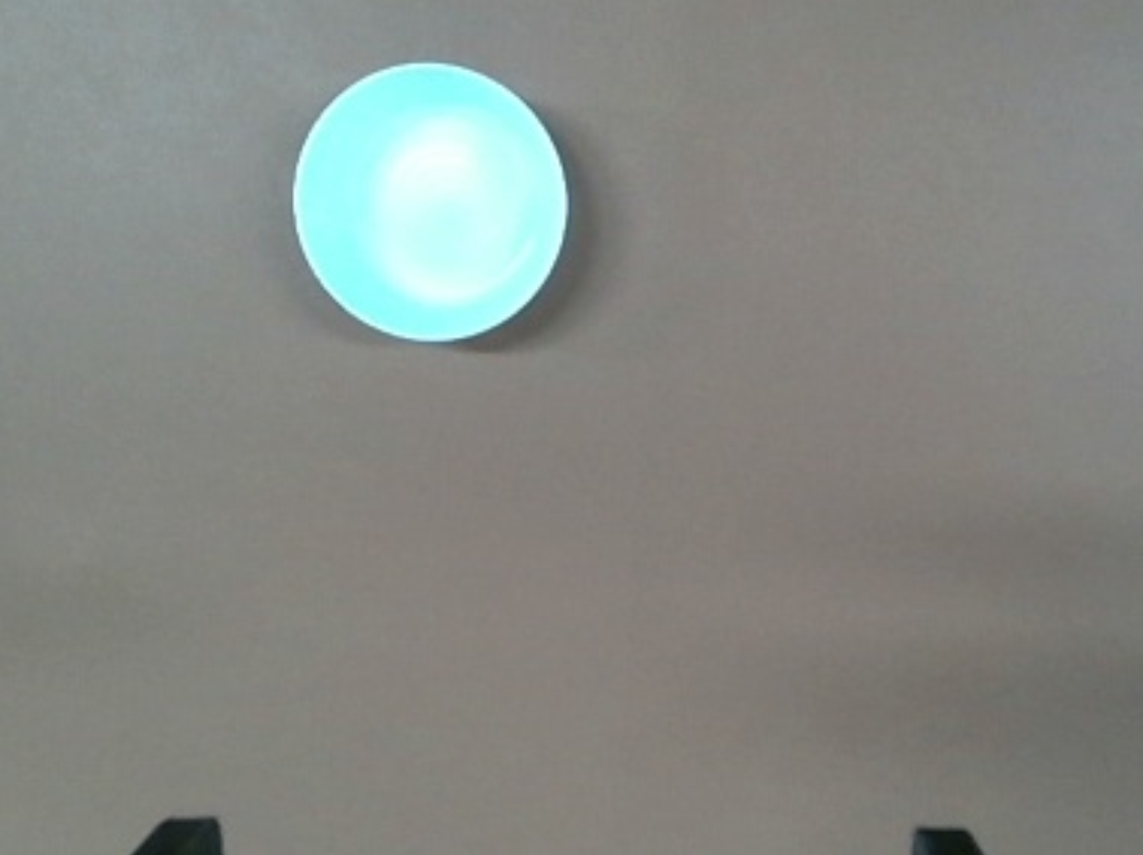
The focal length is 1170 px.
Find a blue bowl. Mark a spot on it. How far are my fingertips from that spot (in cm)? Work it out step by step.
Where the fingertips would meet: at (577, 853), depth ~ 16.4 cm
Blue bowl: at (430, 203), depth ~ 54.4 cm
Ahead = object depth - fingertip depth = 54.4 - 16.4 = 38.0 cm
Right of the fingertips ~ -9.3 cm
Down from the fingertips ~ -16.4 cm
Straight-line distance = sqrt(ahead**2 + right**2 + down**2) = sqrt(38.0**2 + (-9.3)**2 + (-16.4)**2) = 42.4 cm
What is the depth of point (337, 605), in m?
0.58
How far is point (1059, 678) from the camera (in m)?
0.58
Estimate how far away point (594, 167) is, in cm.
55.0
